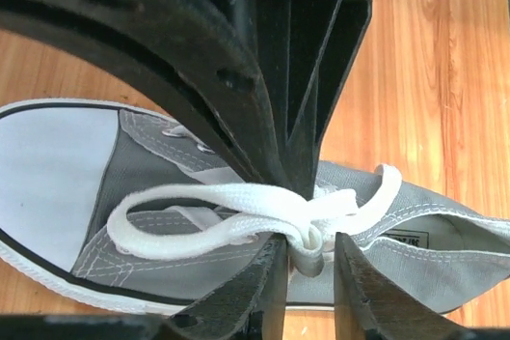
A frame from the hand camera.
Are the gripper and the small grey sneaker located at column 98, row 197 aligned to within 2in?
no

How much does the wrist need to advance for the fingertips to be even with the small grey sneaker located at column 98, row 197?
2.1cm

